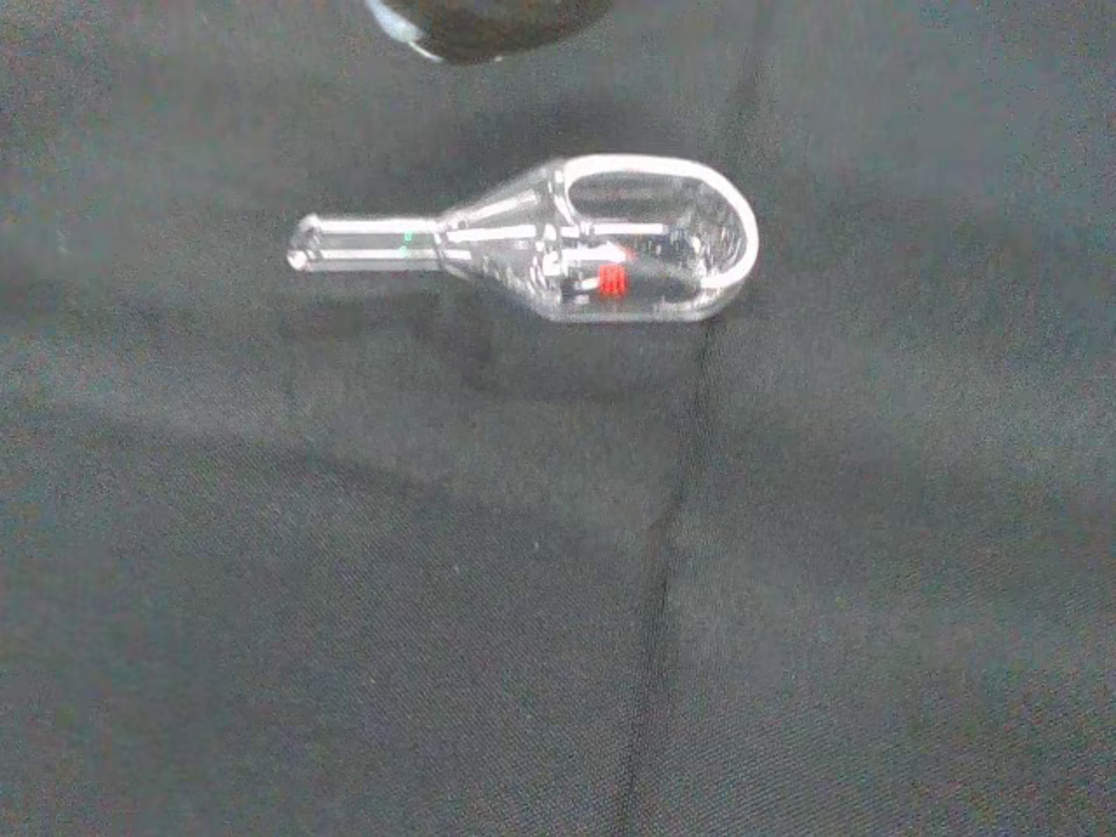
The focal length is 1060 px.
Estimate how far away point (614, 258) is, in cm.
23.9
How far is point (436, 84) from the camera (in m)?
0.29
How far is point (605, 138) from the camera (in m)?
0.28
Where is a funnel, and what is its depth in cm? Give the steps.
Pixel: (602, 236)
Endpoints: (293, 238), (757, 238)
Apparent span = 757 - 293 = 464 px
Real span ≈ 10.7 cm
Depth = focal length × real span / apparent span = 1060 × 10.7 / 464 = 24.4 cm
